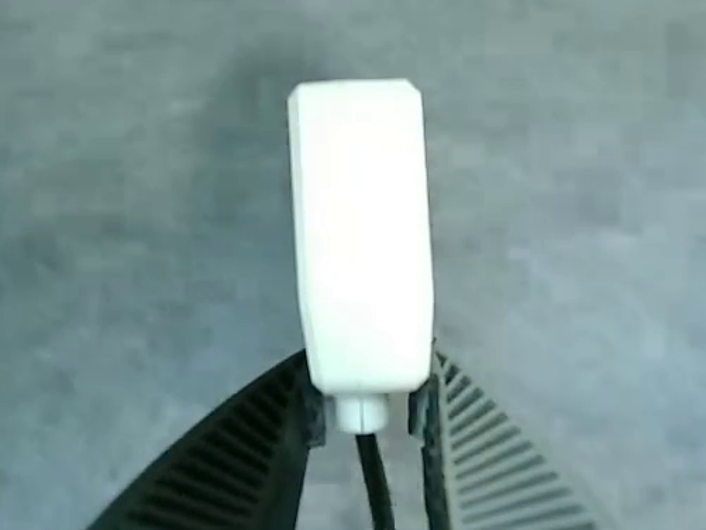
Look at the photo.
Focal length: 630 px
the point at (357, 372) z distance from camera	0.11m
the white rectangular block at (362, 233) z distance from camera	0.10m
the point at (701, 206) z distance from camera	0.12m
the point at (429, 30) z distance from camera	0.12m
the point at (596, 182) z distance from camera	0.12m
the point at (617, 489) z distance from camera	0.14m
